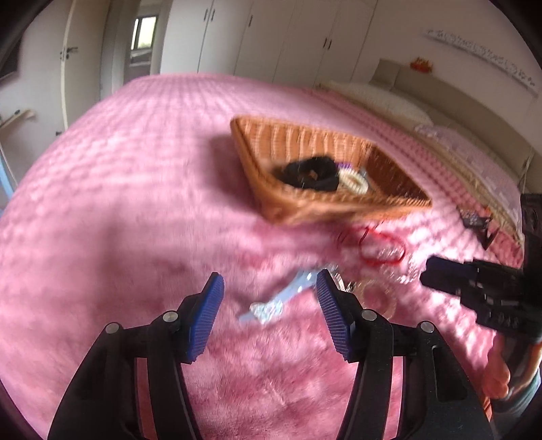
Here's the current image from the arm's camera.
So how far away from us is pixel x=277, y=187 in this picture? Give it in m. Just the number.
0.160

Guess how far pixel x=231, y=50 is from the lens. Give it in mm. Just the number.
1403

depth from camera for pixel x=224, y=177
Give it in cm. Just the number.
25.2

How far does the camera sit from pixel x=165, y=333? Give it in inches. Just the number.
2.5

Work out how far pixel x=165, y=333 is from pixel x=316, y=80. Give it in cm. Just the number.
251.3

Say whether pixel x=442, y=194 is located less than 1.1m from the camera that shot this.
Yes

